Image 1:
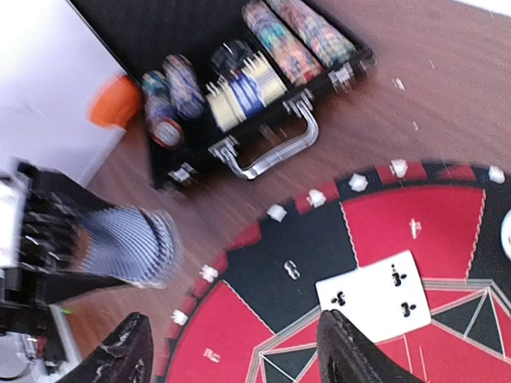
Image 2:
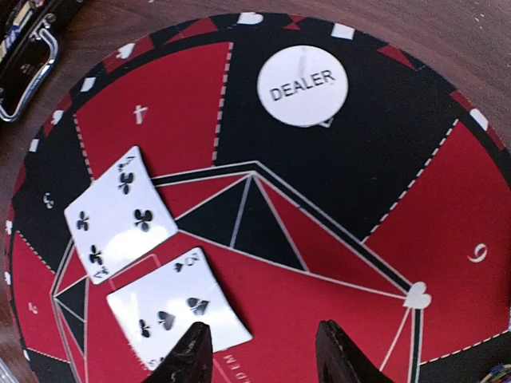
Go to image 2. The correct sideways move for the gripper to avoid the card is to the right.
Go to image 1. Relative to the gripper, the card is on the right.
